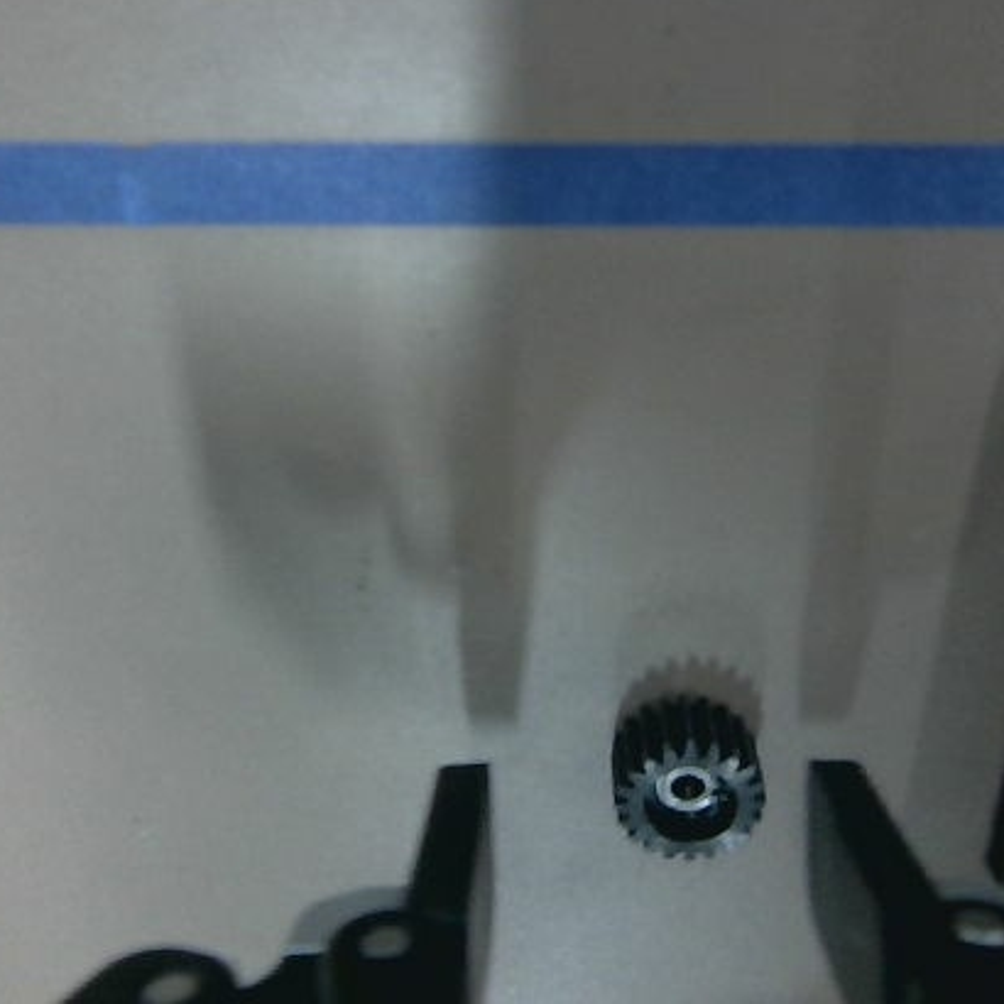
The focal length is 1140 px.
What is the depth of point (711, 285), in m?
0.141
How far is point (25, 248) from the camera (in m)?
0.139
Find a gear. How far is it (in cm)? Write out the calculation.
Position in the image: (686, 765)
Edge pixels: (688, 696), (688, 858)
Size in pixels = 858 − 696 = 162 px
True size ≈ 2.4 cm
Distance = focal length × true size ÷ size in pixels = 1140 × 2.4 ÷ 162 = 16.9 cm
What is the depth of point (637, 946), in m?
0.188
